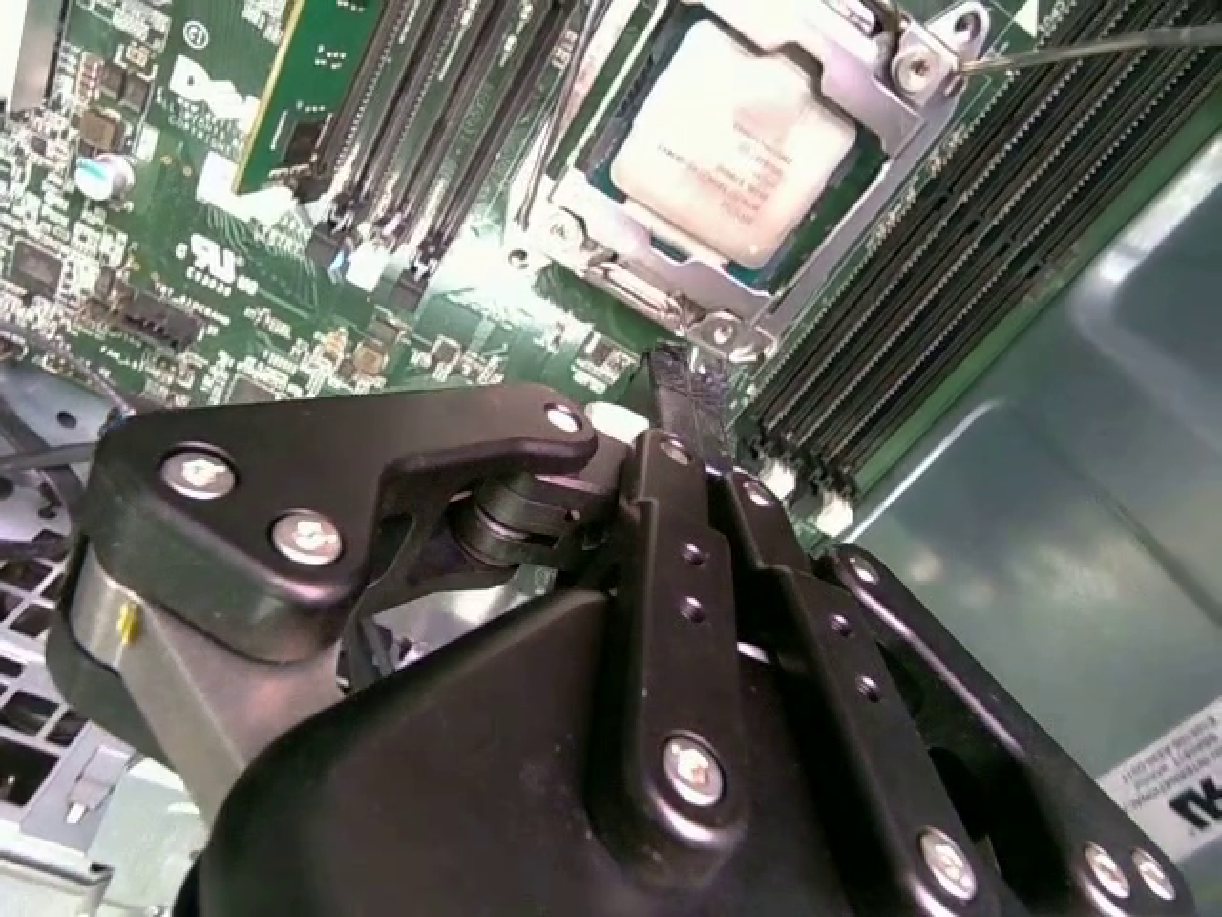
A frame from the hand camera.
width of the chip at pixel (732, 151):
44 millimeters
depth of the chip at pixel (732, 151):
164 millimeters
